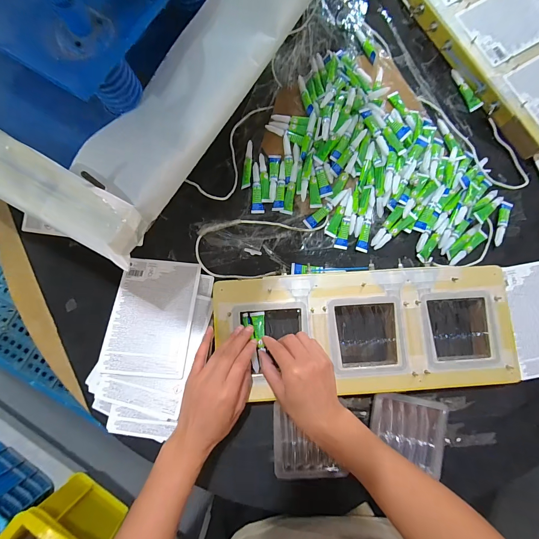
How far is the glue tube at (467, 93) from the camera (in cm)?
51.9
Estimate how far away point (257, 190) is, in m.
0.474
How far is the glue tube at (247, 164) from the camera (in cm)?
48.2
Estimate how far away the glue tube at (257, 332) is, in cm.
41.8
